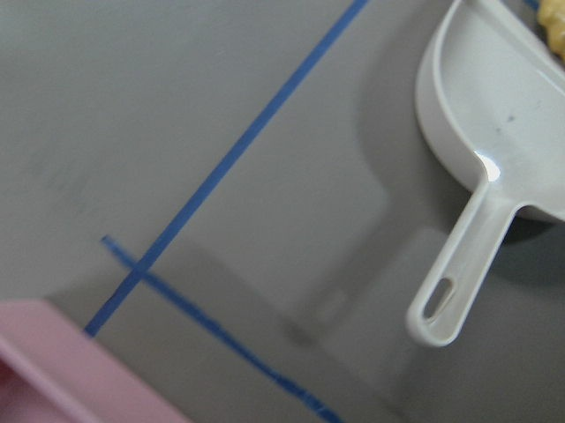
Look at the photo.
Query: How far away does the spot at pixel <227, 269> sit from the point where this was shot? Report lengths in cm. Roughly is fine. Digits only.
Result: 33
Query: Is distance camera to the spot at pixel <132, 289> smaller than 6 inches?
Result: No
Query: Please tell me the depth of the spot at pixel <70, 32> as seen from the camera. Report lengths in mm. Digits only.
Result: 329
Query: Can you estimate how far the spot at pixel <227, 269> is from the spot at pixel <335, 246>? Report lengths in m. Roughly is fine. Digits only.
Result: 0.09
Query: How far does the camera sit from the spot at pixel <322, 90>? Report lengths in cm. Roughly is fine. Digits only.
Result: 35
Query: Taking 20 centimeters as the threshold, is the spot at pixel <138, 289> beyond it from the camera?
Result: Yes
